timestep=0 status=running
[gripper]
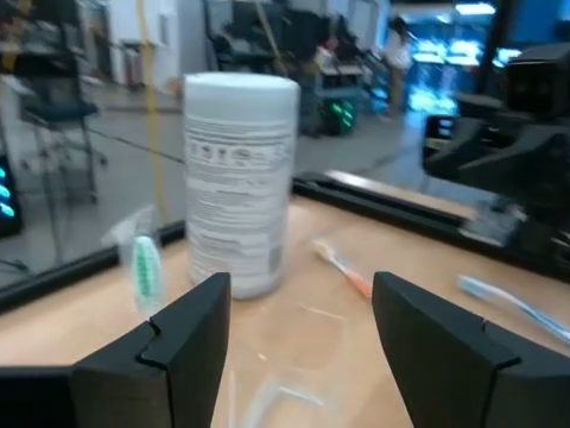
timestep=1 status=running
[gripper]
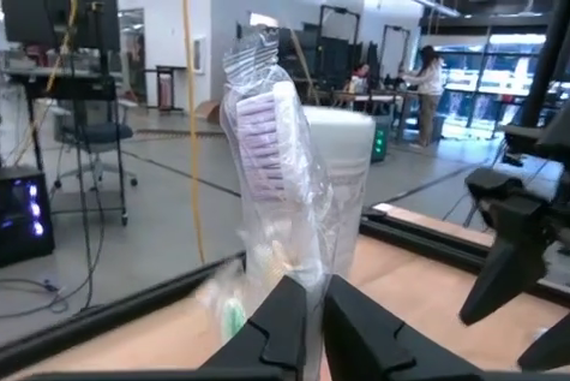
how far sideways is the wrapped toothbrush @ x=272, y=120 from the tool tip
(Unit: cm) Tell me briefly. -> About 1cm left, I think.
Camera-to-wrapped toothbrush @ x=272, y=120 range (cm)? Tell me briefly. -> Somewhere near 11cm.
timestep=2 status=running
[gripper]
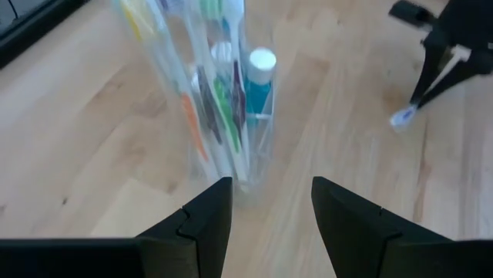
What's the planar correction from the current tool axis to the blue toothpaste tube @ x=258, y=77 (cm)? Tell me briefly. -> Shift 0cm left and 3cm up.
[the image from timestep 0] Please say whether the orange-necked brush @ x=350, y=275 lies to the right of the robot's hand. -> Yep
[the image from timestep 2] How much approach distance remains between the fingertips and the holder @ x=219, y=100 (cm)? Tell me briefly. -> About 7cm.
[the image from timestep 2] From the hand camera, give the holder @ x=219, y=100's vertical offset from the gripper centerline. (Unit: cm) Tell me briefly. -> A correction of 2cm up.
